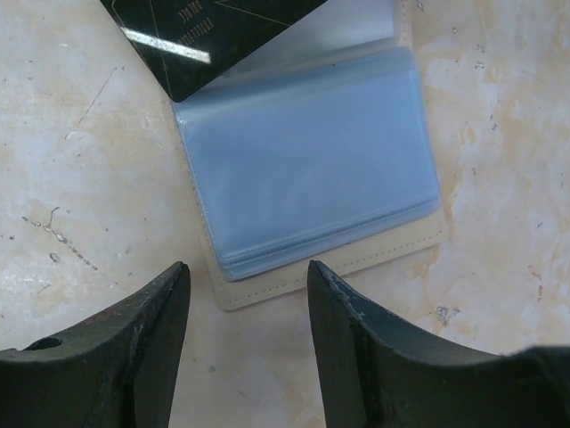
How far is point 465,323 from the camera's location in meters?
0.192

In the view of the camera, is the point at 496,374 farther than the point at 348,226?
No

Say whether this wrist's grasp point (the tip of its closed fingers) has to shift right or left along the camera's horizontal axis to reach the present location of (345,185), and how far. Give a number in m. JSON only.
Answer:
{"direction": "right", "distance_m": 0.038}

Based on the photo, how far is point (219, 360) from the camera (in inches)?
6.35

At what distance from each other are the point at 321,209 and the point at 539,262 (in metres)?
0.125

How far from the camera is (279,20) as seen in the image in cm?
12.5

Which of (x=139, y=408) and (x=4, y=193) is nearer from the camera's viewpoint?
(x=139, y=408)

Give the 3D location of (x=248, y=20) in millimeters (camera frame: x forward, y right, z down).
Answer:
(123, -12, -62)

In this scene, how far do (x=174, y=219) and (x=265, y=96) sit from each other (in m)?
0.058

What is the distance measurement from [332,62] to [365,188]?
0.050 meters

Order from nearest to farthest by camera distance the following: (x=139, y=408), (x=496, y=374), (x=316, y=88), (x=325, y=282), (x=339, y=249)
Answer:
(x=496, y=374) → (x=139, y=408) → (x=325, y=282) → (x=316, y=88) → (x=339, y=249)

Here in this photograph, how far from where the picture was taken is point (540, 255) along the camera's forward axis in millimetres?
198

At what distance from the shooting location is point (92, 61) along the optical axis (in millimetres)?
133

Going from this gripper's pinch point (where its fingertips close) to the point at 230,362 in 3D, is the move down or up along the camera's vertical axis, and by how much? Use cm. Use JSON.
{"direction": "down", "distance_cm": 4.2}

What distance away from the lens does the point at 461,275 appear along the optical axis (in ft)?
0.615

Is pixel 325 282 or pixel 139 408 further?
pixel 325 282

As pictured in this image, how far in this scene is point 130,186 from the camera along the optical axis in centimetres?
14.2

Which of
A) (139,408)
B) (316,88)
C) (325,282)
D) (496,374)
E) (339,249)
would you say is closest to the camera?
(496,374)

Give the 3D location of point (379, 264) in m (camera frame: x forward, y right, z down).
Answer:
(0.175, 0.042, 0.022)

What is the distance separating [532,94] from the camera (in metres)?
0.184

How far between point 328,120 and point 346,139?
0.010 metres

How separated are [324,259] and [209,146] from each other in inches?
2.67

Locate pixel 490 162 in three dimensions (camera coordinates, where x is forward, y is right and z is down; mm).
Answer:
(183, 94, -24)

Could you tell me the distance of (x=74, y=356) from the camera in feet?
0.192

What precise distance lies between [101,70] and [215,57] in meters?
0.044

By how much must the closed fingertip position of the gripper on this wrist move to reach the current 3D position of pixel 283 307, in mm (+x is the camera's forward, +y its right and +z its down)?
(17, 14, 18)

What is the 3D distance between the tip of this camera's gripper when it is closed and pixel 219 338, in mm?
35
